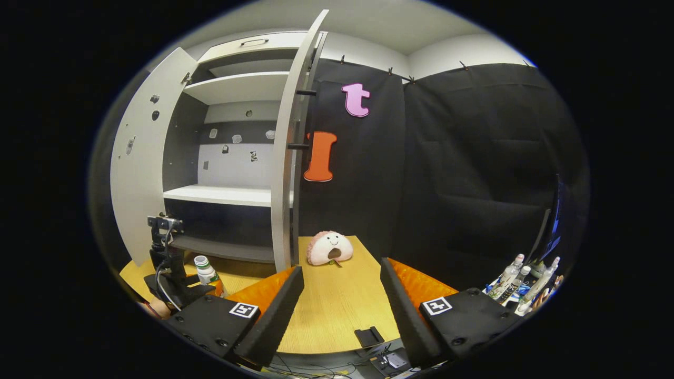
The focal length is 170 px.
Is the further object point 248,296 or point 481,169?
point 481,169

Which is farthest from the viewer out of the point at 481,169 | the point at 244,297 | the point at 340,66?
the point at 340,66

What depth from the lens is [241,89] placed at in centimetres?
46.5

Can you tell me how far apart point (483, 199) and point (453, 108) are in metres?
0.630

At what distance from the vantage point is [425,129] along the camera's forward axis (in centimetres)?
92.0

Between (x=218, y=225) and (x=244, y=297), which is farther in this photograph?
(x=218, y=225)

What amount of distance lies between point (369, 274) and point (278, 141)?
70.1 centimetres

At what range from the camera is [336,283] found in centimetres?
58.3

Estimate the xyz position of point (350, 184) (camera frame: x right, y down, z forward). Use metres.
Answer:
(0.080, -0.065, 1.029)

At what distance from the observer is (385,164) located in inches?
41.43

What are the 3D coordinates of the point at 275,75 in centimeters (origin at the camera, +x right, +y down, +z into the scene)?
(-21.0, -44.9, 40.2)

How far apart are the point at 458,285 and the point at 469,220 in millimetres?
466

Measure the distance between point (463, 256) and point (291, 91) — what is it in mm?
1087

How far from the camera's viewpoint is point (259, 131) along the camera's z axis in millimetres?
661

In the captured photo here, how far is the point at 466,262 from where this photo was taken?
2.217 ft

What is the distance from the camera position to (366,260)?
0.781m

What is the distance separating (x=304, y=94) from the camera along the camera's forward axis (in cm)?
22.3

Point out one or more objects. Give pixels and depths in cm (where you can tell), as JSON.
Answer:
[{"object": "bottle", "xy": [205, 269], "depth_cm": 26.8}, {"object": "black clip", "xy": [368, 336]}, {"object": "pink plush toy", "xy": [329, 248], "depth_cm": 69.8}]
